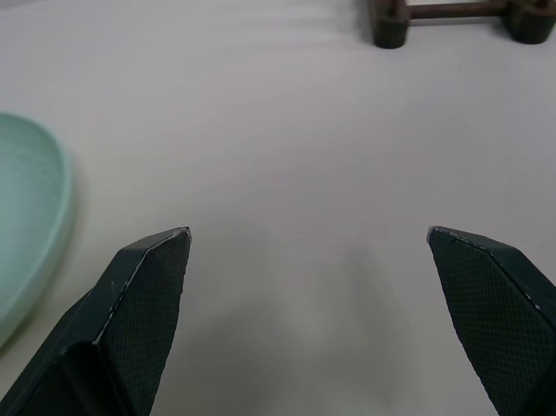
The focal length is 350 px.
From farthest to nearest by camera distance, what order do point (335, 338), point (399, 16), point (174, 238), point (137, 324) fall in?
point (399, 16)
point (335, 338)
point (174, 238)
point (137, 324)

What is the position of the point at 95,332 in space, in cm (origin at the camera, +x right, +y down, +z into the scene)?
(-3.0, 2.1, 5.6)

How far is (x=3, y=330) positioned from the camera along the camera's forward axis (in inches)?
5.46

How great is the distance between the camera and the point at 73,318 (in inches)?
2.34

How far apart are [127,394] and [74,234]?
133mm

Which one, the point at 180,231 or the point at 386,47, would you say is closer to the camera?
the point at 180,231

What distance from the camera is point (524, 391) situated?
6.3 cm

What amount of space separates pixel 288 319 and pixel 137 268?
0.074m

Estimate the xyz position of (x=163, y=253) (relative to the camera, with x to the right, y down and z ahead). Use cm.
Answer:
(-2.7, 1.1, 8.2)

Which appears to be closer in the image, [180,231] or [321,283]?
[180,231]

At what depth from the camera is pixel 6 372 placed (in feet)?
0.437

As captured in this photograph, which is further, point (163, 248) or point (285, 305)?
point (285, 305)

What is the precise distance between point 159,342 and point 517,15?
0.303 m

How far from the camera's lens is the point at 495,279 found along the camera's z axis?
0.071 metres

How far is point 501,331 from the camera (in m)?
0.069

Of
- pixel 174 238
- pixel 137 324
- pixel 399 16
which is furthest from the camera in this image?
pixel 399 16

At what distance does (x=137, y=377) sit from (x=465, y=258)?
0.078 m

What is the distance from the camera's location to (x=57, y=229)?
0.166m

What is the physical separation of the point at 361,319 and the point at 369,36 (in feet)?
0.768

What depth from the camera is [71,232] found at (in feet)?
0.563

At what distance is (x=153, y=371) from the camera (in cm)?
7.2

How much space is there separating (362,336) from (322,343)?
0.014 m

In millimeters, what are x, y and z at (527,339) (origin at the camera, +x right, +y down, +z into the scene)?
(46, 24, 62)
